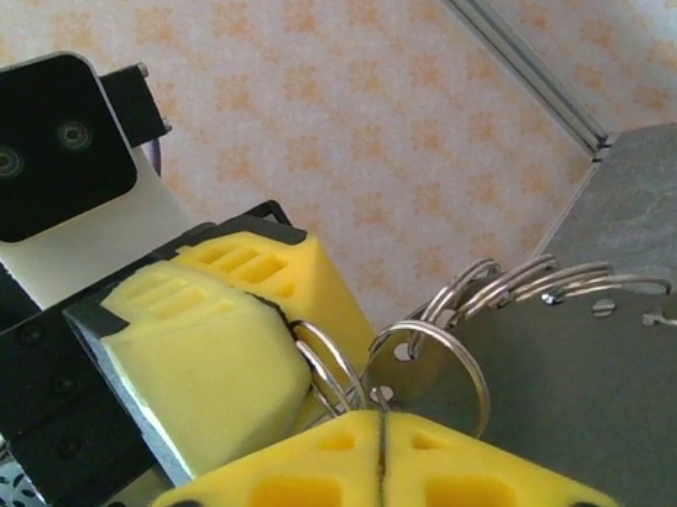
Based on this photo, what's the distance between the spot at (490,238) and the spot at (458,158) (centimeters)?
roughly 13.7 cm
How far is the spot at (372,108) away from the spot at (275,62) (centimeters)?
Estimated: 14.8 cm.
Please report the distance between the lens and the spot at (670,257). Give it in centimeters.
I'd say 59.1 cm.
which of the spot at (372,108) and the spot at (301,259) does the camera see from farther away
That's the spot at (372,108).
what depth is the spot at (458,158) at
Give it in centimeters.
Somewhere near 85.4 cm.
What distance is there between the spot at (670,257) and the spot at (192,129) (centimeters)?
About 59.4 cm, straight-line.
Am I right that the spot at (490,238) is closer to the camera than the spot at (192,129), or not?
No
Depth reading at the spot at (275,62) (centimeters)?
It's about 76.8 cm away.
